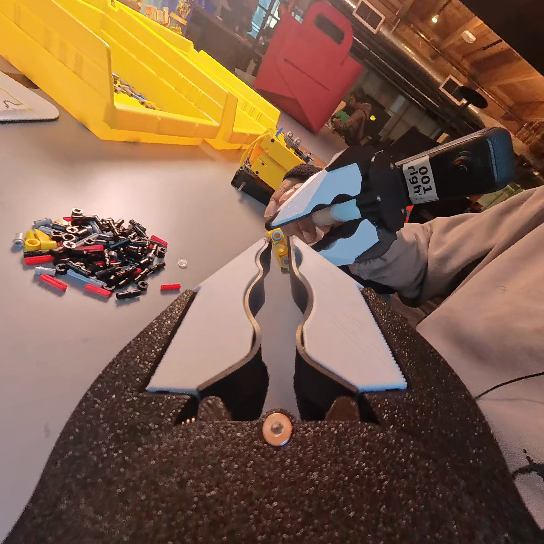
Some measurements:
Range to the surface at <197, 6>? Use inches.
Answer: 101.6in, roughly.
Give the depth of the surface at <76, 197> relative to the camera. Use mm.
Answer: Looks like 243mm.
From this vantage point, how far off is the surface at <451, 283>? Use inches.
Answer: Maybe 14.3in.
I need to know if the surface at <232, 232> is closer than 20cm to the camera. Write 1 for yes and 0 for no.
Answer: 0
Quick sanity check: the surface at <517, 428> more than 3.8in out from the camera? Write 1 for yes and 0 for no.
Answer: 1
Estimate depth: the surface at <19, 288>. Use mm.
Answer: It's about 169mm away.
